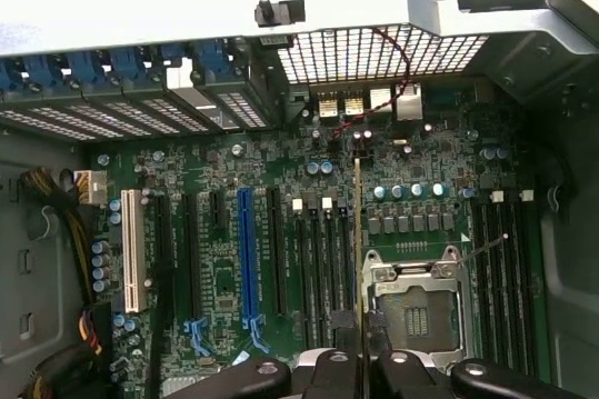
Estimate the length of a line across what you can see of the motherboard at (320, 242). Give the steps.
Actual size ≈ 32.0 cm
Edges: (94, 258), (537, 228)
Size in pixels = √((537 − 94)² + (258 − 228)²) = 444 px
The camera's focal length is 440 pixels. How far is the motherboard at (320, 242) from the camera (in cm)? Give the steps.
Depth = focal length × actual size / size in pixels = 440 × 32.0 / 444 = 31.7 cm
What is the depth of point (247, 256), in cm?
30.9
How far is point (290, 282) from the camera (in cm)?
31.6
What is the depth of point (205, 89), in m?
0.220
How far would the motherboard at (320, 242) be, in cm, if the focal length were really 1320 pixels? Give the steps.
Depth = focal length × actual size / size in pixels = 1320 × 32.0 / 444 = 95.1 cm
